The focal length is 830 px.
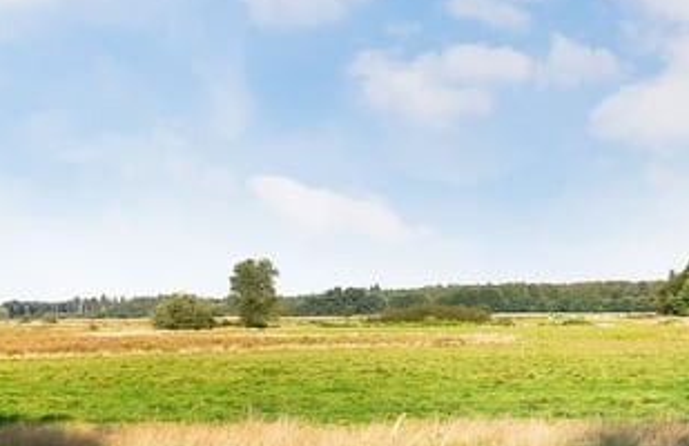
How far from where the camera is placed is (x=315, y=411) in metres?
29.2

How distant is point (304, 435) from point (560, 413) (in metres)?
14.3

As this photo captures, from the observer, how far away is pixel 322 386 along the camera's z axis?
39.2 m

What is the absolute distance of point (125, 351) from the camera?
77.1m

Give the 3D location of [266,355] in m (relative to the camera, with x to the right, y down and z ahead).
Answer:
(-5.65, 10.40, 65.93)

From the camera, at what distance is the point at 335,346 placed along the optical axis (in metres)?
78.2

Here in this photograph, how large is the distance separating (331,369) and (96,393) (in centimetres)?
1520

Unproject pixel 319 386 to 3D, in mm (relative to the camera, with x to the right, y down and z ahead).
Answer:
(-977, 7693, 39164)

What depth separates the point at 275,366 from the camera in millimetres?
53016

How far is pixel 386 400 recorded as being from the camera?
105 ft

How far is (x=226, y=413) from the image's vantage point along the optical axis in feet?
97.0

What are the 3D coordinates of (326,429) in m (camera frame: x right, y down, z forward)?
(-0.28, 3.98, 16.08)

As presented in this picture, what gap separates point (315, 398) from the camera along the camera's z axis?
3398 cm

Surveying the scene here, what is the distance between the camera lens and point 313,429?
628 inches

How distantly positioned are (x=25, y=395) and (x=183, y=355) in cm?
3144

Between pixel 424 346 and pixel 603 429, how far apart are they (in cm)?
6373
